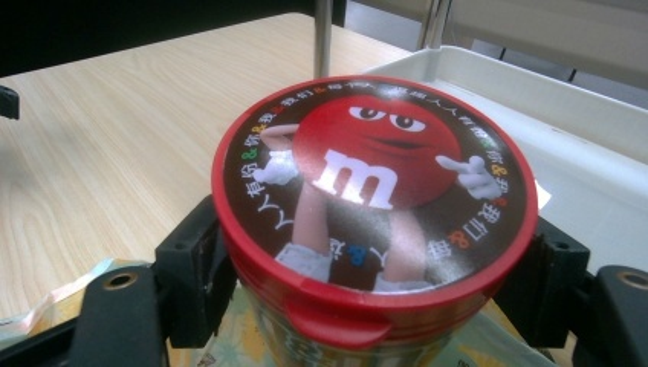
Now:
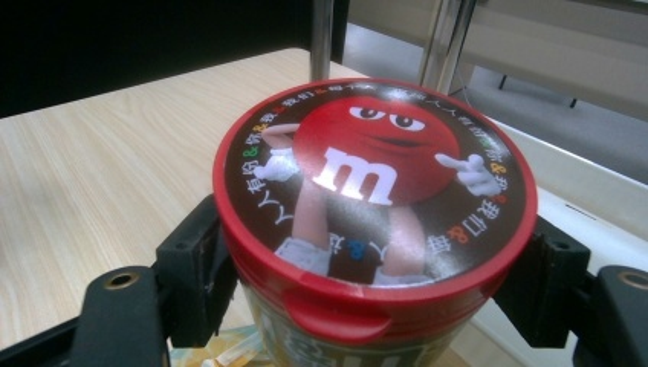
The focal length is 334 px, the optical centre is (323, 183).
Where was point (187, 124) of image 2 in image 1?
[195, 77]
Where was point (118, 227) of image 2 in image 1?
[138, 159]
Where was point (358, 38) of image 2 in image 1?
[358, 13]
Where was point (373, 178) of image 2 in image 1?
moved
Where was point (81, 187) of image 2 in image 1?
[100, 129]
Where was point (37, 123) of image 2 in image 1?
[51, 77]
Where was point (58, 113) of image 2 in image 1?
[70, 70]
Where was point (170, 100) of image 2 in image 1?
[177, 57]
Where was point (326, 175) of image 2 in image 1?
moved
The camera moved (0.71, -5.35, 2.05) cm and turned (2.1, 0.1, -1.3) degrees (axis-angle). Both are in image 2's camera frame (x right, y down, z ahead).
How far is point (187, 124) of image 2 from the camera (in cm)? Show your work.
In image 1: (195, 77)
Lens distortion: small
Corrected for the turn = (195, 77) rotated by (-2.1, -0.1, 1.3) degrees = (198, 87)
Disparity in y = 87 - 124 = -37 px
Pixels from centre = 87 - 183 = -96 px
Depth = (focal length * move down - pixels from centre * move ahead) / disparity = (334 * (-5.35) - (-96) * 2.05) / (-37) = (-1786.9 - (-196.8)) / (-37) = -1590.1 / (-37) = 43.0 cm
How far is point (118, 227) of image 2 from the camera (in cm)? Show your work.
In image 1: (138, 159)
Lens distortion: small
Corrected for the turn = (138, 159) rotated by (-2.1, -0.1, 1.3) degrees = (138, 167)
Disparity in y = 167 - 227 = -60 px
Pixels from centre = 167 - 183 = -16 px
Depth = (focal length * move down - pixels from centre * move ahead) / disparity = (334 * (-5.35) - (-16) * 2.05) / (-60) = (-1786.9 - (-32.8)) / (-60) = -1754.1 / (-60) = 29.2 cm
